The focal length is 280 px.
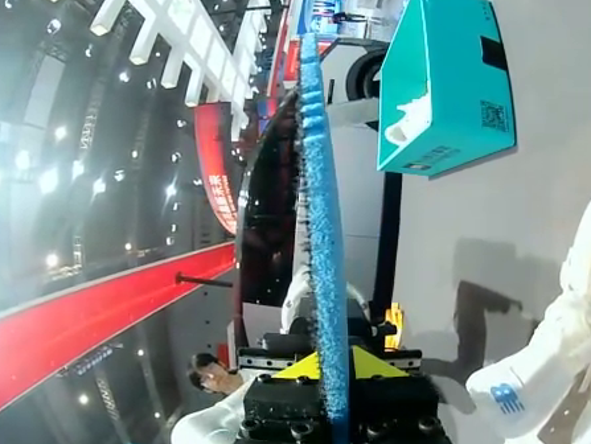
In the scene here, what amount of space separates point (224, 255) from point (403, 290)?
20.930ft

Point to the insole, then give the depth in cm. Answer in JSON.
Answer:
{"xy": [320, 206], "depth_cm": 6.9}

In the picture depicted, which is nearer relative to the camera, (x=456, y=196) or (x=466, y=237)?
(x=466, y=237)

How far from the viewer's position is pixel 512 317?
27.7 centimetres

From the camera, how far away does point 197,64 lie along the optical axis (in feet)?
20.665

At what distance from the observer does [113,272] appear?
4784mm

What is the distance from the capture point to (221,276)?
6725 millimetres

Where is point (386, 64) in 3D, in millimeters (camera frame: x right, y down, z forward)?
(214, -410, 607)

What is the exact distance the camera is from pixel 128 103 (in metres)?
4.823

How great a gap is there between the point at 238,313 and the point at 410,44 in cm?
273.2

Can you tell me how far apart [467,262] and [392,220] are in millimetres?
2228

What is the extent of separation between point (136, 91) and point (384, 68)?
6238 mm

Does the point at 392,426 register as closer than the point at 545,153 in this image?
Yes

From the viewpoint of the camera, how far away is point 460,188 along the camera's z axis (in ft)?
1.581

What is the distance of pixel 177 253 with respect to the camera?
6535 millimetres

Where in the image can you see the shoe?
[586,353]

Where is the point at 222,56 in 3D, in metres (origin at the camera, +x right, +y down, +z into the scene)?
(-2.209, -4.704, 6.793)

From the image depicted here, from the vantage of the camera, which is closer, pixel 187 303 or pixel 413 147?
pixel 413 147

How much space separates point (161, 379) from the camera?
17.978 ft
